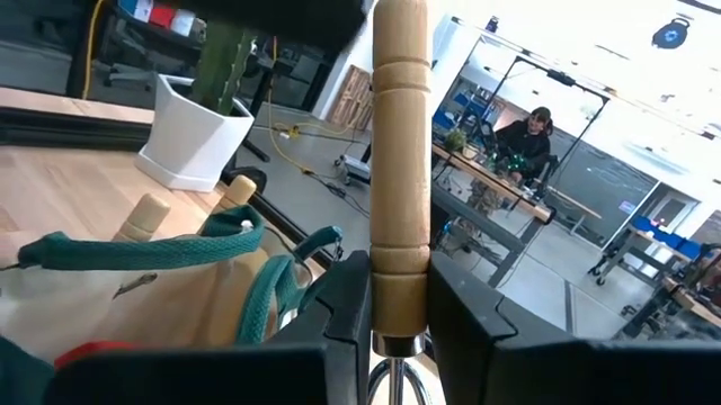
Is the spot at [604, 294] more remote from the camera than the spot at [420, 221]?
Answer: yep
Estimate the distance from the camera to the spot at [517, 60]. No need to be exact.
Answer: 434 cm from the camera.
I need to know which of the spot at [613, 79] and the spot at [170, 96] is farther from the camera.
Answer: The spot at [613, 79] is more distant.
